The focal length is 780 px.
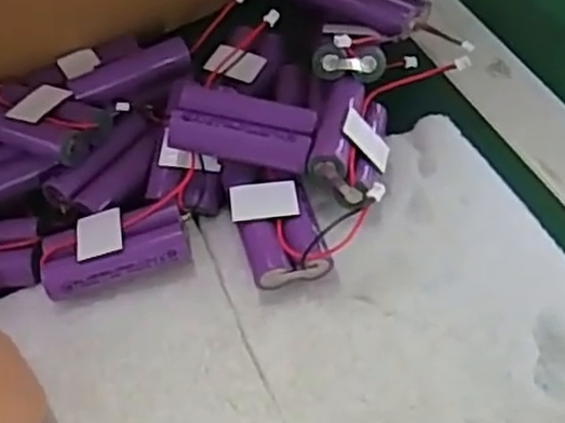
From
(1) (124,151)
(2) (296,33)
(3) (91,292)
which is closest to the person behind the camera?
(3) (91,292)

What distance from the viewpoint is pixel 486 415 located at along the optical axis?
12.29 inches

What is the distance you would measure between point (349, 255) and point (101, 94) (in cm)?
15.7

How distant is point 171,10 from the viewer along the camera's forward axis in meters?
0.45

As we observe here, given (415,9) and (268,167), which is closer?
(268,167)

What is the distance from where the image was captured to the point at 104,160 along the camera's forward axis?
0.39 meters

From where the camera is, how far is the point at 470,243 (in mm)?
359

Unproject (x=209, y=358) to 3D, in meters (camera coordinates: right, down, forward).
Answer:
(-0.031, 0.063, 0.331)

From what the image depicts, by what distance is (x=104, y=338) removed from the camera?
342 millimetres

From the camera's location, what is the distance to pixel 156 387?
1.071 ft

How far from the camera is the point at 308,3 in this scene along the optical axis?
436mm

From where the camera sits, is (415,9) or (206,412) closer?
(206,412)

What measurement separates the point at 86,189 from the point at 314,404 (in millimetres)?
151

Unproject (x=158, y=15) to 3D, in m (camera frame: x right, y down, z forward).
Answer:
(-0.072, -0.113, 0.447)

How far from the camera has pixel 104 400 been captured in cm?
32.5

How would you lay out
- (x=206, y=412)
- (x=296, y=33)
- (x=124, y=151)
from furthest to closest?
(x=296, y=33) → (x=124, y=151) → (x=206, y=412)

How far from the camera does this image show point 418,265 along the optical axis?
353 millimetres

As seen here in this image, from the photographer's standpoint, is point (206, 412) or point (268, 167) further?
point (268, 167)

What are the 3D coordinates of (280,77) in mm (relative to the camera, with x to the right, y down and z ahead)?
(-1, -73, 422)

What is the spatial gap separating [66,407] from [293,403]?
9.5 centimetres

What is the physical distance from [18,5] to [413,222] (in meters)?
0.23

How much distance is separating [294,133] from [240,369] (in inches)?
4.42

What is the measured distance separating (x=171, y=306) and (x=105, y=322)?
3.0 cm
